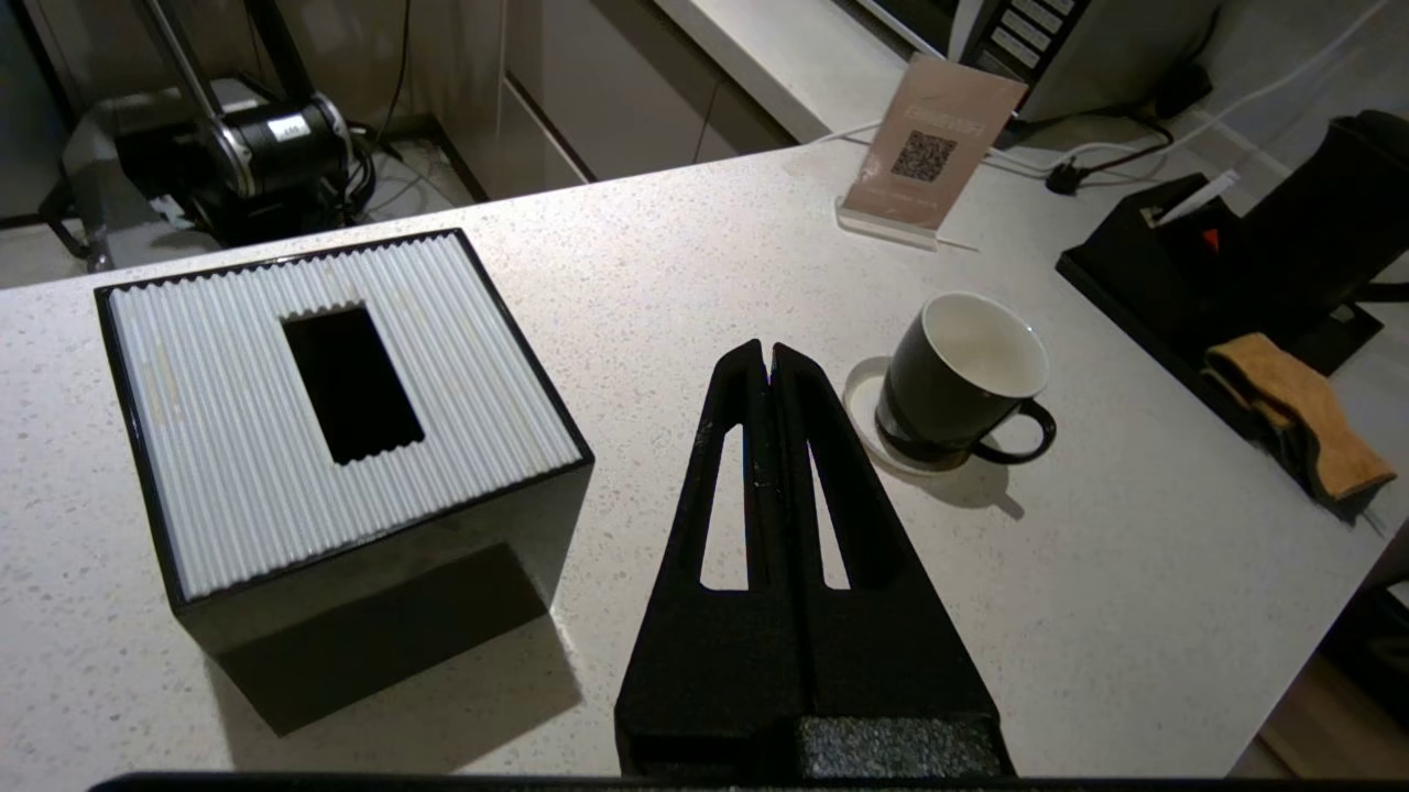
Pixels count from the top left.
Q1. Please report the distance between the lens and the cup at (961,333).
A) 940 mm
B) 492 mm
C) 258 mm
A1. B

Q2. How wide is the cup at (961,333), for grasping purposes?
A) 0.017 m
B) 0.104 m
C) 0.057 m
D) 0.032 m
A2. B

